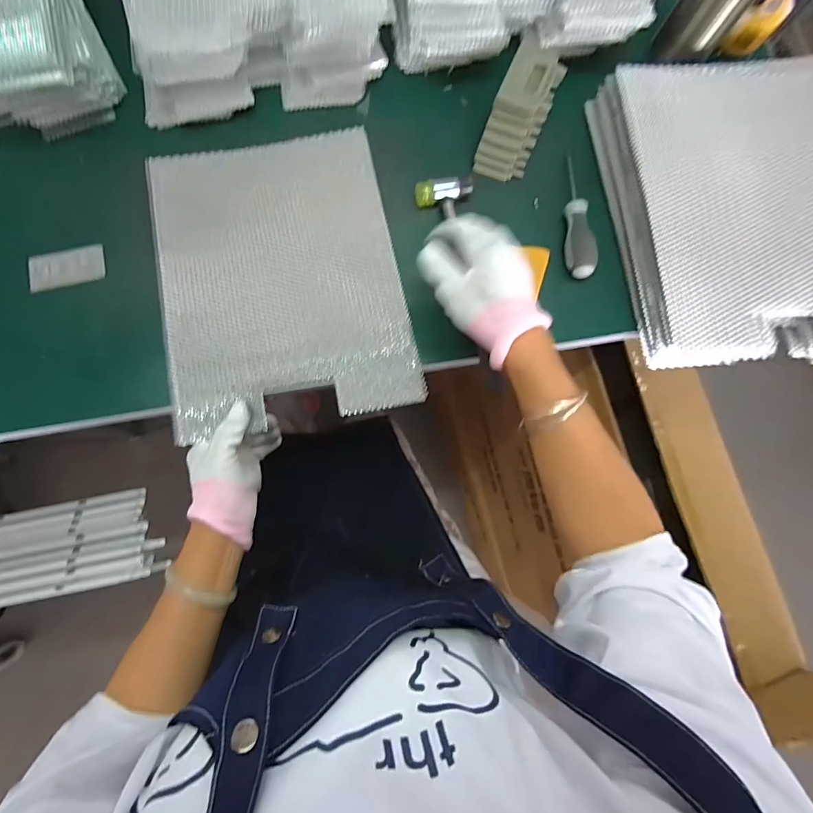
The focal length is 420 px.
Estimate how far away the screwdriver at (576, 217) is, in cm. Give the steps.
Edge pixels: (570, 155), (570, 275)
Physical size across the line of sight ≈ 13.2 cm
Apparent size = 275 - 155 = 120 px
Depth = focal length * physical size / apparent size = 420 * 13.2 / 120 = 46.2 cm
